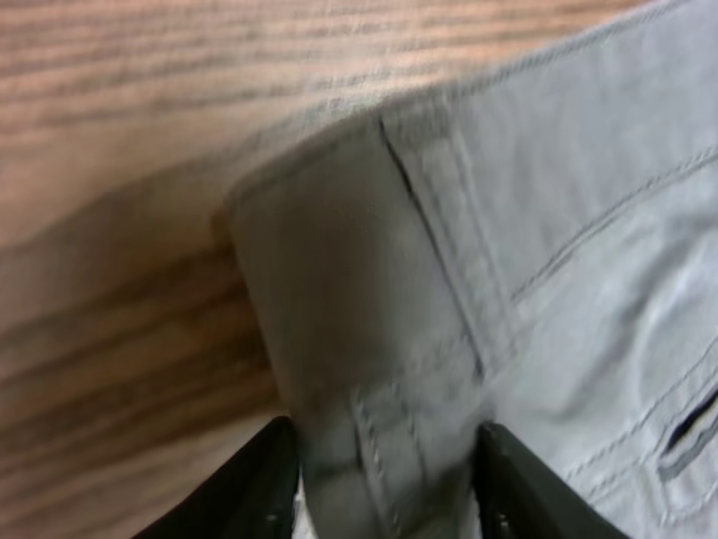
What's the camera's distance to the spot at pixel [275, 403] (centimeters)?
Approximately 11.1 centimeters
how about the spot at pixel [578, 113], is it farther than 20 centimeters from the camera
No
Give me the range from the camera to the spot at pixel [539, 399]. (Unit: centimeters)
Approximately 12.6 centimeters
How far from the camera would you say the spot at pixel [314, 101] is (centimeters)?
Approximately 10.7 centimeters
